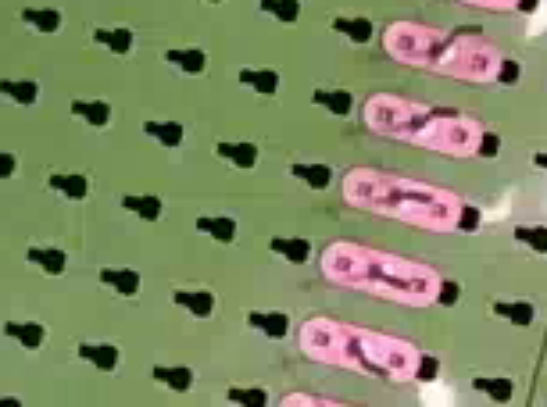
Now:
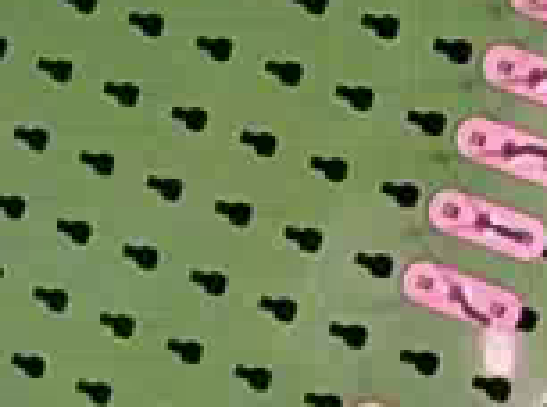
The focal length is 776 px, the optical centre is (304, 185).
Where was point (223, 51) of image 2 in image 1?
[78, 202]
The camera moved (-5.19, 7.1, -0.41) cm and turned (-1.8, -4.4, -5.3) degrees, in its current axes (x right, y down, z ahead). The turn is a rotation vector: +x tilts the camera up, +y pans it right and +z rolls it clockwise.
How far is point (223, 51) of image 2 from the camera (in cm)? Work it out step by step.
Match in image 1: (78, 202)
Lens distortion: small
Without the rotation = (78, 202) rotated by (1.8, 4.4, 5.3) degrees = (142, 160)
Shift in y = 160 - 51 = 109 px
Pixels from centre = 160 - 185 = -25 px
Depth = (focal length × move down - pixels from centre × move ahead) / shift = (776 × 7.1 - (-25) × (-0.41)) / 109 = (5509.6 - 10.25) / 109 = 5499.35 / 109 = 50.5 cm
